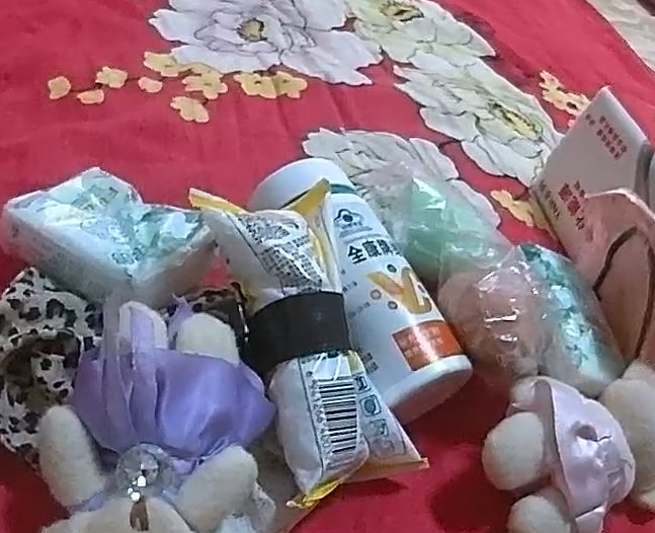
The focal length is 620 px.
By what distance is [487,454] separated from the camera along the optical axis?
0.200 m

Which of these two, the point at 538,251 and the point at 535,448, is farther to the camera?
the point at 538,251

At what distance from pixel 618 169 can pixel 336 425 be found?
0.223 meters

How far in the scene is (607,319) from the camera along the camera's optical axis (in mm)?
280

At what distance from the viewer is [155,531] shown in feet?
0.483

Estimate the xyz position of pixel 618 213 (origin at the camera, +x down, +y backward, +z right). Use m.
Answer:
(-0.028, -0.264, 0.133)

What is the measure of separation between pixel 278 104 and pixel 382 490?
0.232 meters

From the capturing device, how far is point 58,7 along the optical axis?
1.269 ft

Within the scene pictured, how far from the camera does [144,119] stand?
309 millimetres

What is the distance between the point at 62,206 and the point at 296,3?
31.1 cm

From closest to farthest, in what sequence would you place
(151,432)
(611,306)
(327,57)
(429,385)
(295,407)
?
1. (151,432)
2. (295,407)
3. (429,385)
4. (611,306)
5. (327,57)

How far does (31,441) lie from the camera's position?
0.556ft

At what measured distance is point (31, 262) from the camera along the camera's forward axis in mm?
214

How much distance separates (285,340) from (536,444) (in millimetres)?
92

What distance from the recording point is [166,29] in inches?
15.78

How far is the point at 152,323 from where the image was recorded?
0.174 m

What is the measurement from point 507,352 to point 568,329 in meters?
0.043

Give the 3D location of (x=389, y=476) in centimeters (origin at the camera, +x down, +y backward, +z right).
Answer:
(7.3, -21.2, 2.3)

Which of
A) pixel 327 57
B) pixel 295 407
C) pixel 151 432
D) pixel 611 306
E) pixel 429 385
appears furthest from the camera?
pixel 327 57

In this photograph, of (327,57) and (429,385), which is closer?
(429,385)

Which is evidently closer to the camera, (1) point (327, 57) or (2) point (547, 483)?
(2) point (547, 483)

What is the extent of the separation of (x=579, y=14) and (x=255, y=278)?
2.218 ft

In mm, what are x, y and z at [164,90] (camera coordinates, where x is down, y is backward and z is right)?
(-103, -341, -89)
